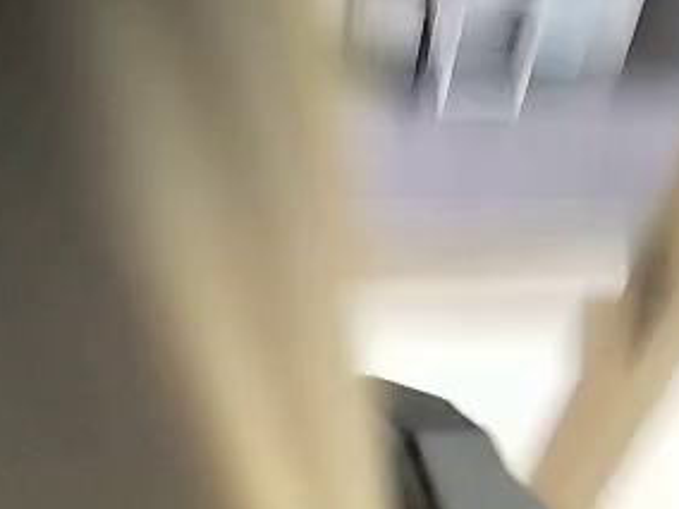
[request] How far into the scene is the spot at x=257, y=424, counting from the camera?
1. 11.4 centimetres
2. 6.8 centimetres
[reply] 2
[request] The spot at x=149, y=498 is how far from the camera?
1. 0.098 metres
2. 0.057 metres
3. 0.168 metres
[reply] 2
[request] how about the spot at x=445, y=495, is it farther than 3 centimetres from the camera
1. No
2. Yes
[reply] 2
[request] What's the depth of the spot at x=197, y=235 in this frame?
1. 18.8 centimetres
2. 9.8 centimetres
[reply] 2
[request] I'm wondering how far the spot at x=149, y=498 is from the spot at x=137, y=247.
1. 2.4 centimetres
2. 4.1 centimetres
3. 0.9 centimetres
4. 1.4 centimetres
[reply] 2
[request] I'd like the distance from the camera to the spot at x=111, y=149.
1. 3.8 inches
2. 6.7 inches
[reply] 1
